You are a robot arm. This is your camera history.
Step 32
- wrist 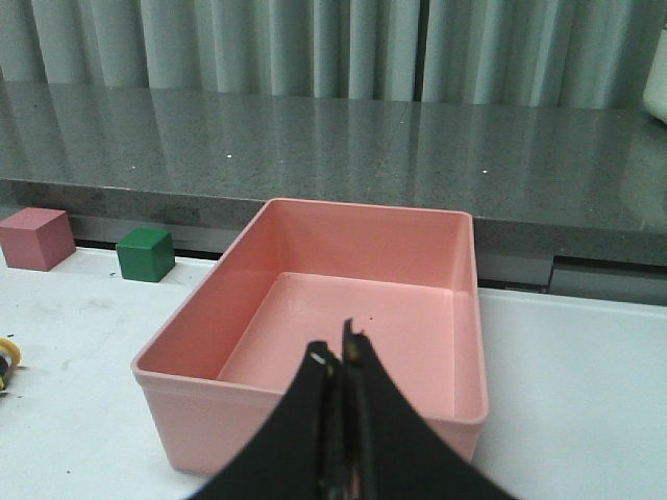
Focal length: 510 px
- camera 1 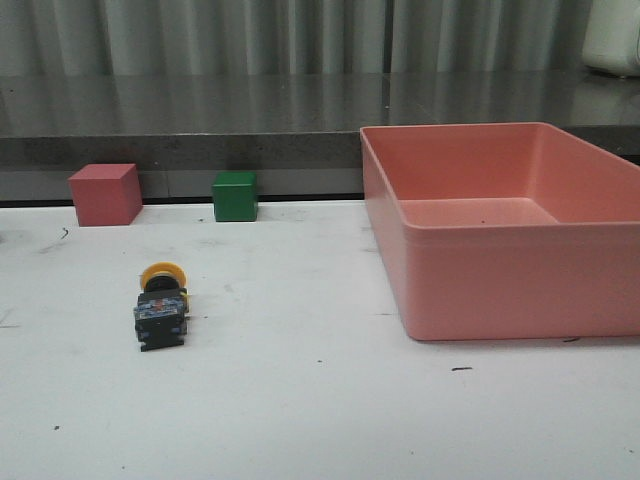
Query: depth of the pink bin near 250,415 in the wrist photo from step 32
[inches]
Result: 13.5 inches
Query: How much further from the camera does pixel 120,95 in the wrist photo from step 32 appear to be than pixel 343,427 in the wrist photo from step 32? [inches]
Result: 43.0 inches
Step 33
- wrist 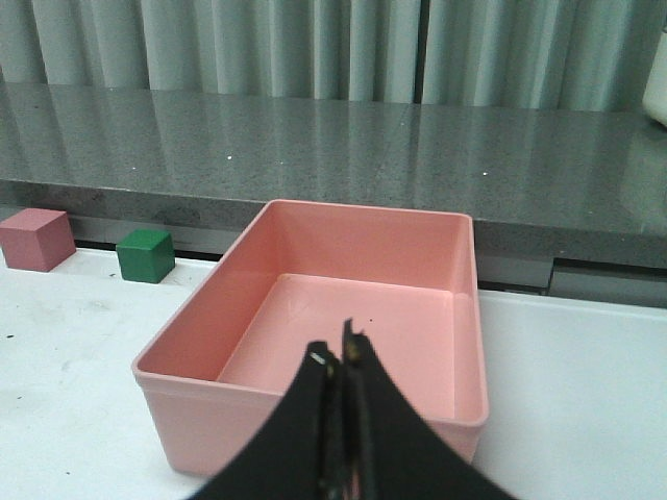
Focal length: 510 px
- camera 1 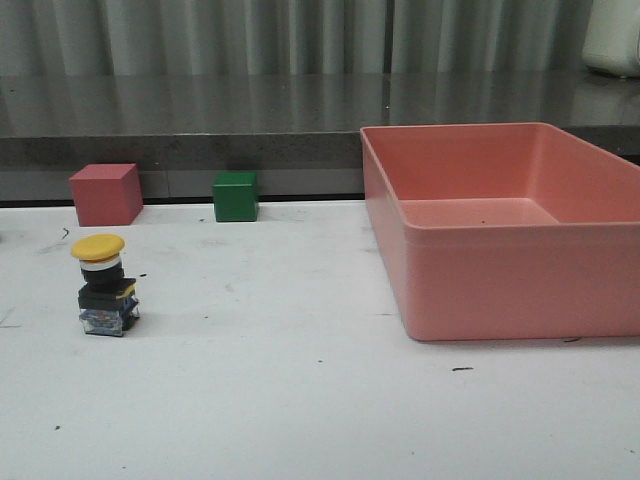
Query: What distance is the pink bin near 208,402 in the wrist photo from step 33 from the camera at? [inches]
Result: 13.6 inches
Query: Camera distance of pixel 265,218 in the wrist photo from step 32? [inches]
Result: 23.1 inches
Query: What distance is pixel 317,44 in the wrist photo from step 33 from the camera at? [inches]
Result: 45.6 inches
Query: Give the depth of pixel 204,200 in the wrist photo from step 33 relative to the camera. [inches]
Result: 25.5 inches
